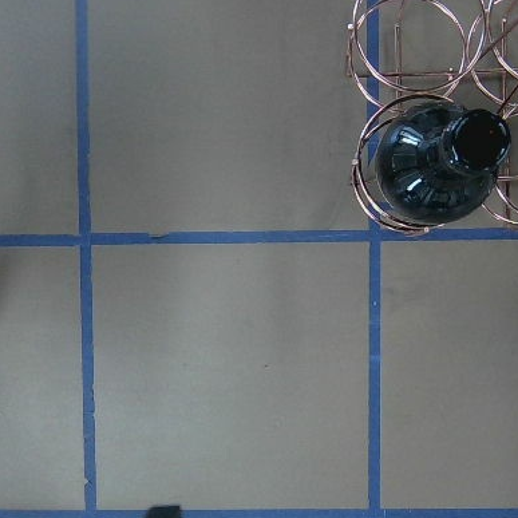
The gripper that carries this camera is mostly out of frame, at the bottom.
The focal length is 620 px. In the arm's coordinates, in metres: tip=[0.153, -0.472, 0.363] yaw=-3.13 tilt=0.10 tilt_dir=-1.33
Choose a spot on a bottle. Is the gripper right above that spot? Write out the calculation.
Bottle: at (442, 153)
Spot straight below the gripper: (348, 358)
Offset right in the image ≈ 0.041 m
Offset up in the image ≈ 0.120 m
Image right, in the arm's axes = (cos(yaw), sin(yaw)) = (cos(-3.13), sin(-3.13)) = (-1.000, -0.012)
Image up, in the arm's axes = (-sin(yaw), cos(yaw)) = (0.012, -1.000)
Move = offset right · image right + offset up · image up = 0.041 · (-1.000, -0.012) + 0.120 · (0.012, -1.000) = (-0.040, -0.120) m
Goal = tip + move = (0.153, -0.472) + (-0.040, -0.120) = (0.113, -0.592) m
Length of the move = √((-0.040)² + (-0.120)²) = 0.126 m
Lined up (within 0.02 m)? 0.126 ≥ 0.02, so no
